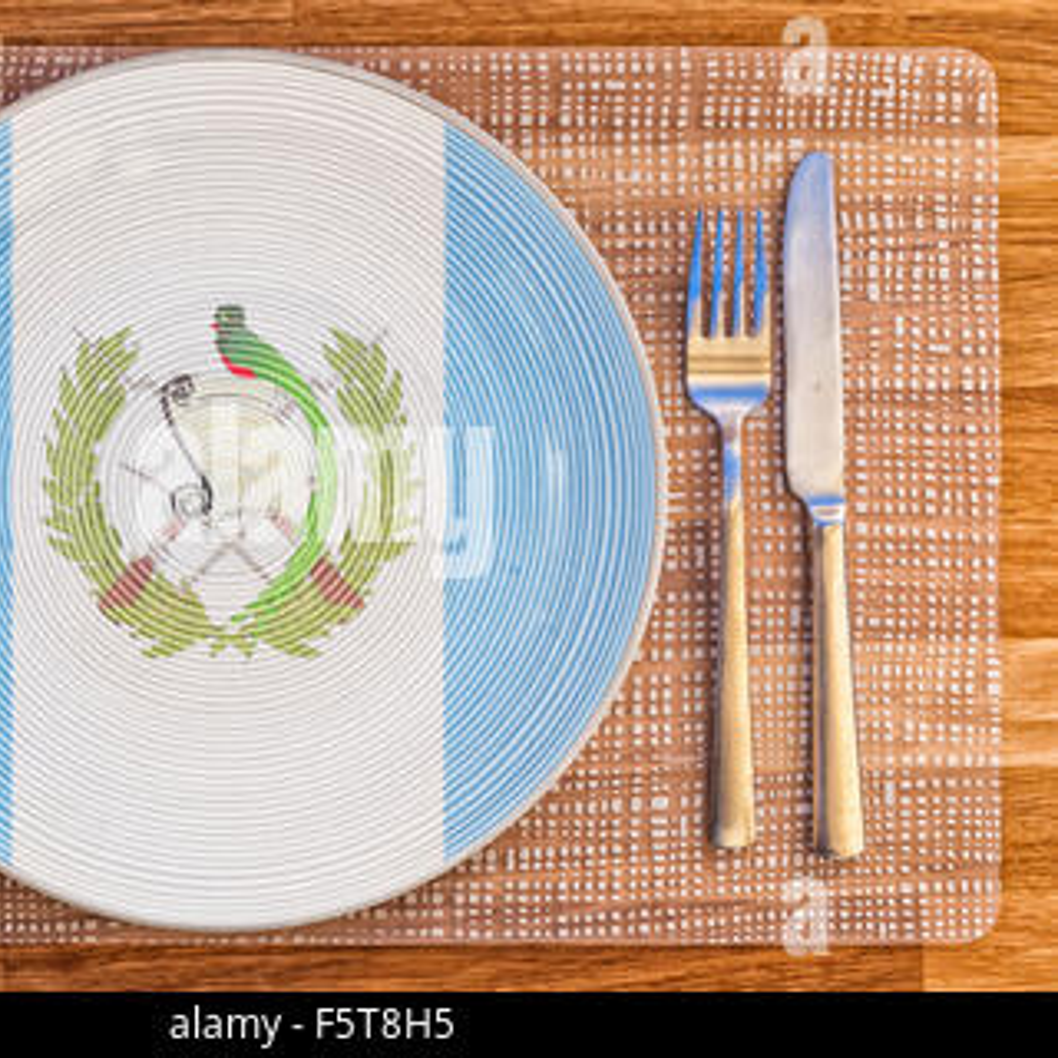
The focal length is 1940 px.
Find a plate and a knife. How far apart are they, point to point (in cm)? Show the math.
Plate: pixel (223, 487), depth: about 62.3 cm
Knife: pixel (824, 487), depth: about 61.8 cm
Offset in the image plane: about 19.2 cm
Depth offset = 62.3 - 61.8 = 0.5 cm
Total distance = sqrt(offset in the image plane^2 + depth offset^2) = sqrt(19.2^2 + 0.5^2) = 19.2 cm
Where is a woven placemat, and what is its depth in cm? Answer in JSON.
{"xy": [639, 781], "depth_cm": 62.5}
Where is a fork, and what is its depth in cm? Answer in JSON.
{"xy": [729, 401], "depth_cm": 62.2}
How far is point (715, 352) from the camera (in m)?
0.623
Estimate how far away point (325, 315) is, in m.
0.618
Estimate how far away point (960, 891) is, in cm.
62.8
